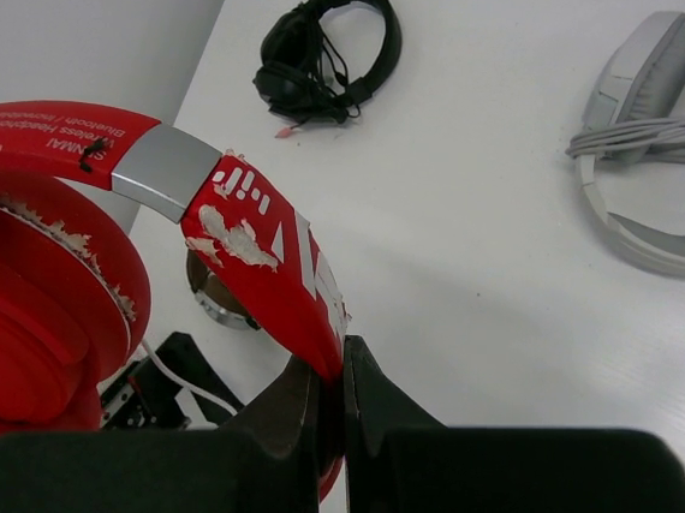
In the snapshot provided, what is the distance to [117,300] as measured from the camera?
0.14 meters

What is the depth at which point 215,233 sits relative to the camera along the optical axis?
0.289 feet

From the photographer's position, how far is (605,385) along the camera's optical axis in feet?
1.25

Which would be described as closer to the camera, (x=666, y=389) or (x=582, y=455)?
(x=582, y=455)

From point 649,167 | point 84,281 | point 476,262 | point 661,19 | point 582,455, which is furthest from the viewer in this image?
point 476,262

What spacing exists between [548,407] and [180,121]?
0.70m

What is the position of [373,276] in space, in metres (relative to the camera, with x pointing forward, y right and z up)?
(0.527, 0.034, -0.023)

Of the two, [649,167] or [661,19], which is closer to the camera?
[661,19]

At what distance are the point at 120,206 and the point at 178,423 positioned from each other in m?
0.55

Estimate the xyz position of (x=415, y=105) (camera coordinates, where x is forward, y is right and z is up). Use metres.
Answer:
(0.545, 0.083, 0.172)

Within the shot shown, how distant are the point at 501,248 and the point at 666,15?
8.56 inches

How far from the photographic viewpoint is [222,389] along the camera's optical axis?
0.44 m

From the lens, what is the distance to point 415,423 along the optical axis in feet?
0.25

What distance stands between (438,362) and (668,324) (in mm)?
196

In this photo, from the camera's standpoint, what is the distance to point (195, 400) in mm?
442

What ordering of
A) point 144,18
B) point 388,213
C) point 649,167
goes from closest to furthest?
1. point 649,167
2. point 388,213
3. point 144,18

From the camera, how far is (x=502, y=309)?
0.44m

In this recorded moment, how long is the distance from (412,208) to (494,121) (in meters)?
0.12

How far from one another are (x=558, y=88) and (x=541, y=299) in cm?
20.6

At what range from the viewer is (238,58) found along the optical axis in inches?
29.41

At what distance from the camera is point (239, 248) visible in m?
0.09

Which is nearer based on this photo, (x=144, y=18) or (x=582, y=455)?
(x=582, y=455)

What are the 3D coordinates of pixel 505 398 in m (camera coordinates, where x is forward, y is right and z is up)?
(0.423, 0.148, -0.129)
